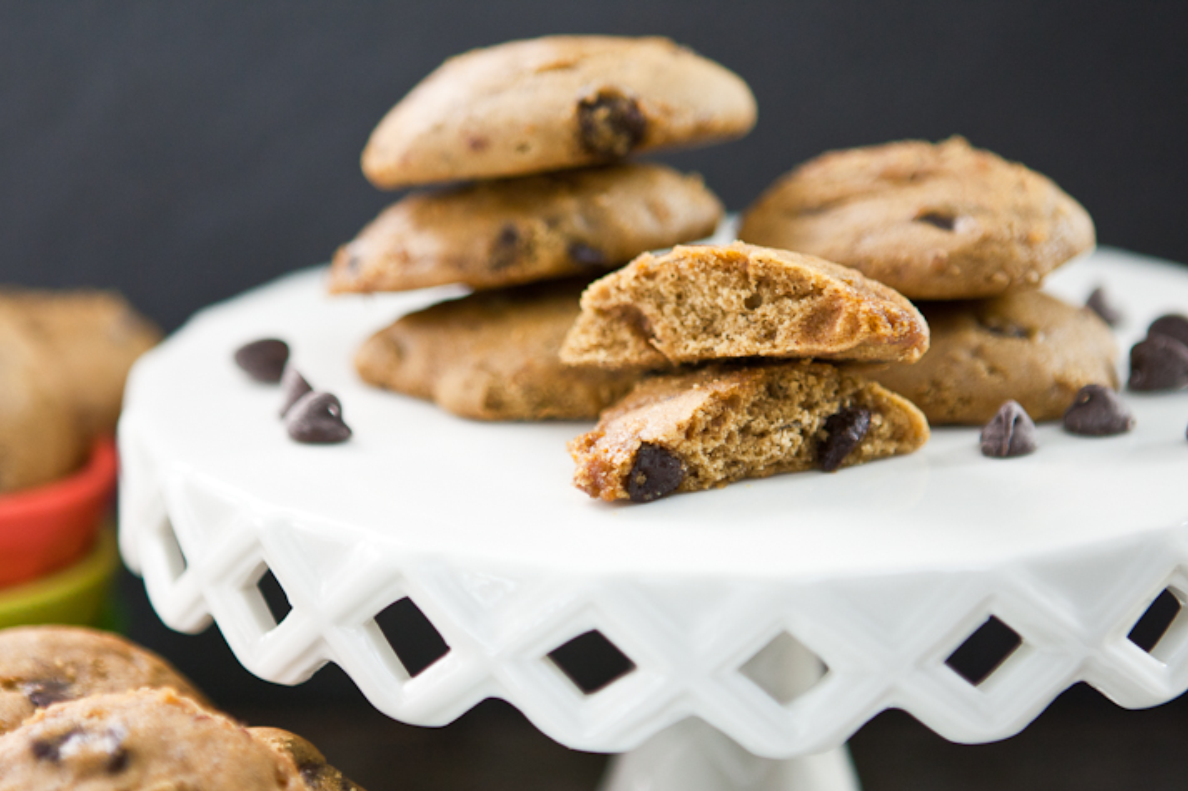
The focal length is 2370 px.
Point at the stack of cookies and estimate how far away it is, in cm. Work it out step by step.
Position in the image: (530, 212)
Edge pixels: (390, 388), (663, 39)
Apparent span = sqrt((663 - 390)^2 + (388 - 39)^2) = 443 px
Actual span ≈ 7.2 cm
Depth = focal length * actual span / apparent span = 2370 * 7.2 / 443 = 38.5 cm
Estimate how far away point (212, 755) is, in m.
0.326
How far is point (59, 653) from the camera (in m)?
0.367
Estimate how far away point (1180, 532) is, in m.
0.331
